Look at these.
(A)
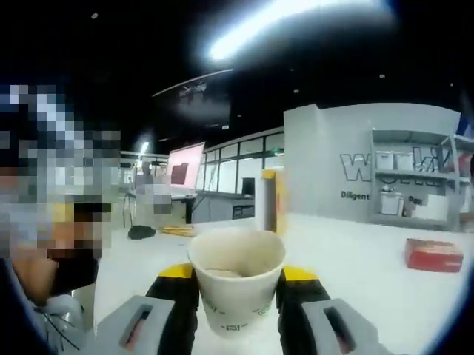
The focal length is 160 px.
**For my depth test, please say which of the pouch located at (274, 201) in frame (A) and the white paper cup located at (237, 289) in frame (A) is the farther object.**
The pouch

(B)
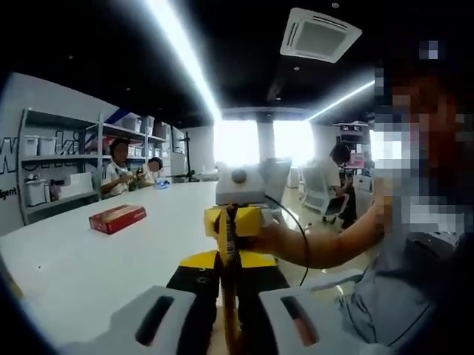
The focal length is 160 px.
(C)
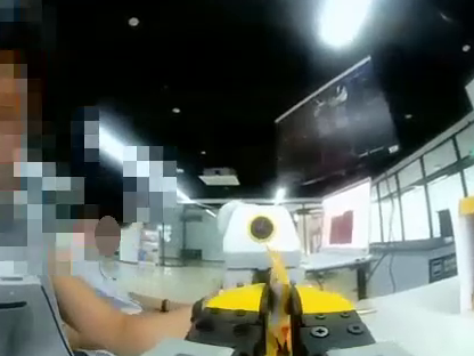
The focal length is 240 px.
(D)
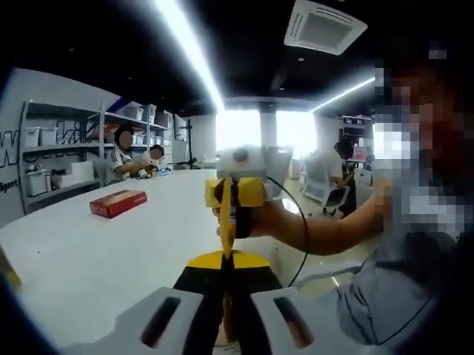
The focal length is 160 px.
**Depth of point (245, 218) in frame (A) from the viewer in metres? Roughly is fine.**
2.5 meters

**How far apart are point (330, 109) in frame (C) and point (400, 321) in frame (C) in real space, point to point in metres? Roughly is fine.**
0.8 meters

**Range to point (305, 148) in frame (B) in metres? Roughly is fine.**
5.0 meters

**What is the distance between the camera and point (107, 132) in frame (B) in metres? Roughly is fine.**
2.3 meters

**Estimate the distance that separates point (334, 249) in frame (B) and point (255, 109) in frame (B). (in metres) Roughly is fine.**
4.9 meters

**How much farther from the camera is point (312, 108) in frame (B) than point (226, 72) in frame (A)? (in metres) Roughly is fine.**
3.6 meters

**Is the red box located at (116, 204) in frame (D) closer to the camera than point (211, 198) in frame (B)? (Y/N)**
Y

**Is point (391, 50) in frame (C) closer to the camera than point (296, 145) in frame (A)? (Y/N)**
Y

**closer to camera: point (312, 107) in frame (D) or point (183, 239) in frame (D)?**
Point (183, 239) in frame (D)

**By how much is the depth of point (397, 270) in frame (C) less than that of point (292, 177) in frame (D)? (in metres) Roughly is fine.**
3.0 meters

